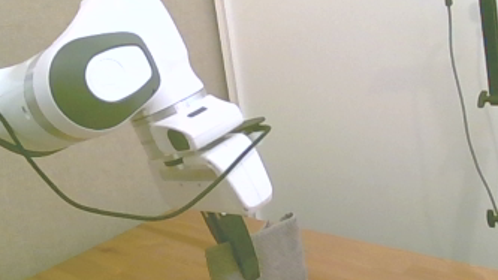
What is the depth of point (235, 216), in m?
0.647
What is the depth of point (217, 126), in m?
0.566
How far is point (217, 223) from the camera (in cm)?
66.0
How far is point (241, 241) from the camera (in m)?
0.656
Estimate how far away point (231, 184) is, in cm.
56.3
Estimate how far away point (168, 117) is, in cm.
59.2
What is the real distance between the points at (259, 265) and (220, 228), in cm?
6.4
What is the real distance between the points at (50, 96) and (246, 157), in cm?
18.5
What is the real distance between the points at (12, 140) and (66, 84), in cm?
12.5
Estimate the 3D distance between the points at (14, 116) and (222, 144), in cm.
19.9
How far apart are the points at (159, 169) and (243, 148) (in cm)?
16.7
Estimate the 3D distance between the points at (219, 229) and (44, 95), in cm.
24.9
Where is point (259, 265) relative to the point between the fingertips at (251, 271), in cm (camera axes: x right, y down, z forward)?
0.9, -0.8, -0.3
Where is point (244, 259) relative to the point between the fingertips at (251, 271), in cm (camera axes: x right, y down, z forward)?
-0.8, -1.7, -1.7
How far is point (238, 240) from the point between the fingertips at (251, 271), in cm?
5.0
